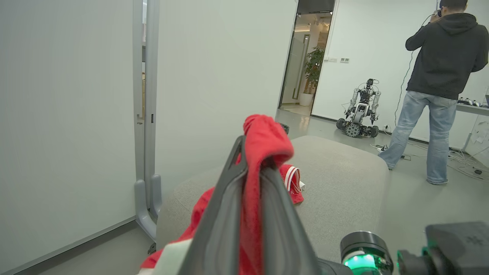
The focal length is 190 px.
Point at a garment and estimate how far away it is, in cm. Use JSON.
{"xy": [452, 39], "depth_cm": 148.6}
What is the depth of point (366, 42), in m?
3.330
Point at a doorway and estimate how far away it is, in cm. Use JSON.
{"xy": [313, 23], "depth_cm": 449.2}
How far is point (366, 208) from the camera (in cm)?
54.9
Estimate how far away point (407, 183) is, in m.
1.744
